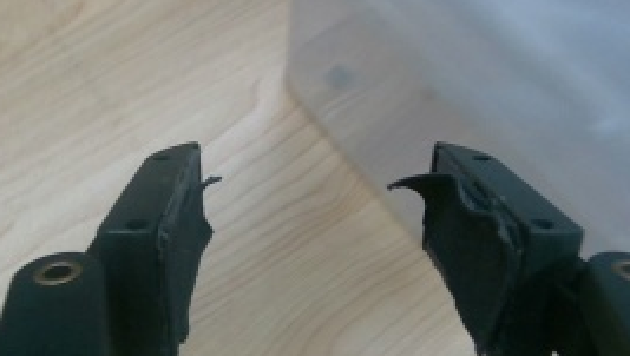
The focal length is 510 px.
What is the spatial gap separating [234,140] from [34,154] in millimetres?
95

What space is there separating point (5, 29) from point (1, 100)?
0.144ft

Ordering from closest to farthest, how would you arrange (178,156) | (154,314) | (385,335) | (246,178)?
(154,314) → (178,156) → (385,335) → (246,178)

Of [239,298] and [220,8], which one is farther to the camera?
[220,8]

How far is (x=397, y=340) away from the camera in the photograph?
21.5 centimetres

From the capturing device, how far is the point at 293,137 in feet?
0.817

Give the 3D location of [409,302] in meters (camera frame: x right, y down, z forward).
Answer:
(0.040, 0.054, 0.222)

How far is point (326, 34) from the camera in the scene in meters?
0.219

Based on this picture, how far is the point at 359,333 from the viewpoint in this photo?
21.5 cm

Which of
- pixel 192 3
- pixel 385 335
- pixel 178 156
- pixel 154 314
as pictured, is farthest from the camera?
pixel 192 3

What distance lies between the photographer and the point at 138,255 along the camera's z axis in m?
0.076

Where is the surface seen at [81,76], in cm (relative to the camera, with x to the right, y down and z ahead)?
(-11.8, -5.1, 25.2)

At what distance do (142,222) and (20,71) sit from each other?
0.717 feet

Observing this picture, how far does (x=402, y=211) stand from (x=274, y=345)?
84mm

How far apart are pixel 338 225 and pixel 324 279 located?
2.6 cm

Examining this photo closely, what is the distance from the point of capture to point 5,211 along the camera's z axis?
8.66 inches

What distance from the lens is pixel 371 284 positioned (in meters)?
0.224

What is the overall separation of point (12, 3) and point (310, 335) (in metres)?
0.234

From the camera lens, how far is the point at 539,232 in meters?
0.080

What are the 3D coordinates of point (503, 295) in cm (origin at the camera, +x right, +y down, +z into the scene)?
(3.0, 1.9, 8.4)

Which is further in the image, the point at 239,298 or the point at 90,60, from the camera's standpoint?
the point at 90,60

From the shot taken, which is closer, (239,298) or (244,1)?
(239,298)

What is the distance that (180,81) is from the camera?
0.256 meters
